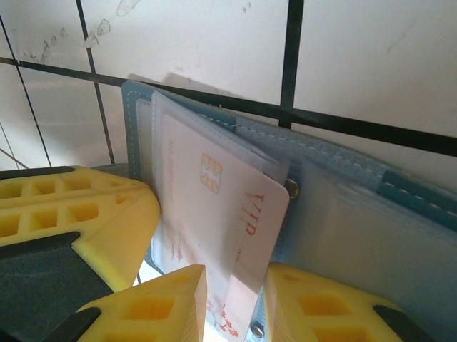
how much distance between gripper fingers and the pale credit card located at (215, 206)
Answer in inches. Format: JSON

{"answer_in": 1}

